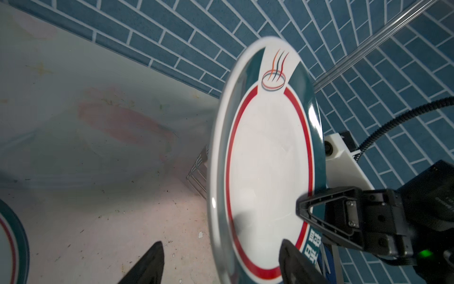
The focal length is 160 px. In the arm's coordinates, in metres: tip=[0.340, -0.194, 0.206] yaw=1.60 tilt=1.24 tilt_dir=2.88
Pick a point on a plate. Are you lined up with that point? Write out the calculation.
Plate: pixel (267, 165)
Spot straight below the gripper: (219, 247)
Gap right in the picture ≈ 0.043 m
Gap up in the picture ≈ 0.065 m
Picture right, in the arm's axes = (cos(yaw), sin(yaw)) = (cos(1.60), sin(1.60)) = (-0.029, 1.000)
Picture up, in the arm's axes = (-sin(yaw), cos(yaw)) = (-1.000, -0.029)
Move = gap right · picture right + gap up · picture up = 0.043 · (-0.029, 1.000) + 0.065 · (-1.000, -0.029) = (-0.066, 0.041) m
Goal = tip + move = (0.340, -0.194) + (-0.066, 0.041) = (0.274, -0.153) m
Distance to move = √((-0.066)² + 0.041²) = 0.078 m
Lined up (within 0.02 m)? 0.078 ≥ 0.02, so no
